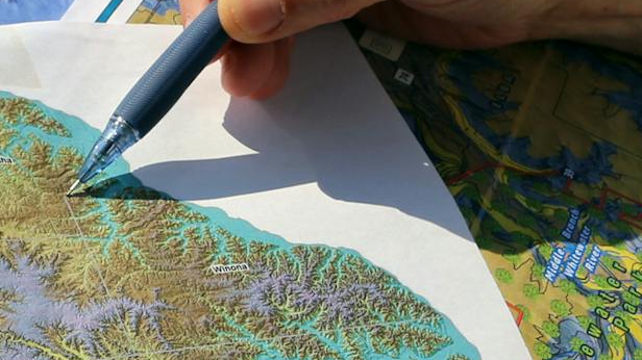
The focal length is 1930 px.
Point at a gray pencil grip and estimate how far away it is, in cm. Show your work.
Pixel: (173, 72)
Edges: (129, 124), (218, 7)
Size in the image = √((218 − 129)² + (124 − 7)²) = 147 px
Actual size ≈ 3.5 cm
Distance = focal length × actual size ÷ size in the image = 1930 × 3.5 ÷ 147 = 46.0 cm
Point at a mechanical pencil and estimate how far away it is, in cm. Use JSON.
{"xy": [206, 25], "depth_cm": 46.5}
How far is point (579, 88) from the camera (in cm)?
52.4
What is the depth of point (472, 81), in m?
0.512
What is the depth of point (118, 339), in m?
0.422
